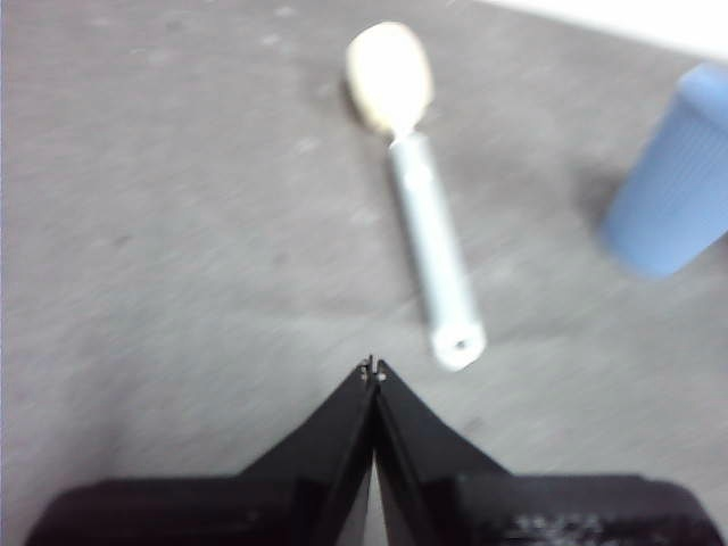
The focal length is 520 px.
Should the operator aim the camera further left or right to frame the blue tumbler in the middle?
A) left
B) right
B)
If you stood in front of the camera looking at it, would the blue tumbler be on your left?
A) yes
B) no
A)
